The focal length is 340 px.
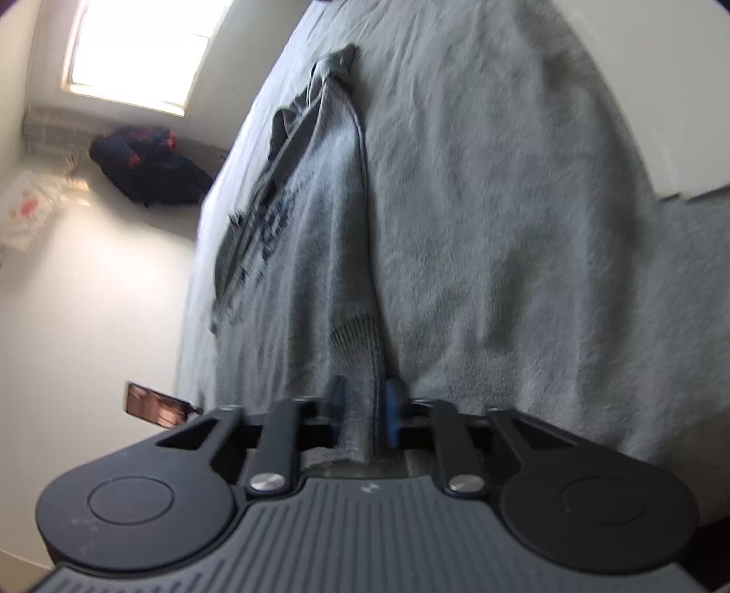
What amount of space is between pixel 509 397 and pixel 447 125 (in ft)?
0.466

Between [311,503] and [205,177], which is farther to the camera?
[205,177]

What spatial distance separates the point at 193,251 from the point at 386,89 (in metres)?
2.438

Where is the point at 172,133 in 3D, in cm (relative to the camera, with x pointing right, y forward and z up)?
(-149.8, 203.4, 128.8)

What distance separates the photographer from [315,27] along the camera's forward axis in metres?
0.671

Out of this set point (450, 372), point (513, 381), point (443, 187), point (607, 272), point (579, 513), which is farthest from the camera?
point (443, 187)

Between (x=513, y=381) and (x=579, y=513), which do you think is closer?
(x=579, y=513)

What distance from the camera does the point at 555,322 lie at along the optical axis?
0.323 feet

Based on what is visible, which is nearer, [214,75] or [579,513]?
[579,513]

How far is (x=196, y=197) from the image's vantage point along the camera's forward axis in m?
2.234

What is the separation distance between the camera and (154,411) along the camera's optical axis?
58.0 centimetres

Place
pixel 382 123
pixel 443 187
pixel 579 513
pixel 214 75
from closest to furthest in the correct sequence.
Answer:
1. pixel 579 513
2. pixel 443 187
3. pixel 382 123
4. pixel 214 75

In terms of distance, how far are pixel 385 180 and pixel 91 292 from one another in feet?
7.304

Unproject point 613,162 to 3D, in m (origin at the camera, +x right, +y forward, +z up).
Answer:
(0.082, 0.085, 0.047)

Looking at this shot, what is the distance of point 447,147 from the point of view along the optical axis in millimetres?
162

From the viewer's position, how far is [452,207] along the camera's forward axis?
0.499 feet

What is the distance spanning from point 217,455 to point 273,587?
0.038 meters

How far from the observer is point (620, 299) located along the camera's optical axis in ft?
0.259

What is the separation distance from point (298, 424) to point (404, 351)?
81mm

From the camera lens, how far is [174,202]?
2.188 meters

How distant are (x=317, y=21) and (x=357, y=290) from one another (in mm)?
928

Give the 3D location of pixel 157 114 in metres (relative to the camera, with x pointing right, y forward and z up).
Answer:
(-1.657, 1.971, 1.470)

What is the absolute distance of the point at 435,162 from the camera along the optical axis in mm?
168
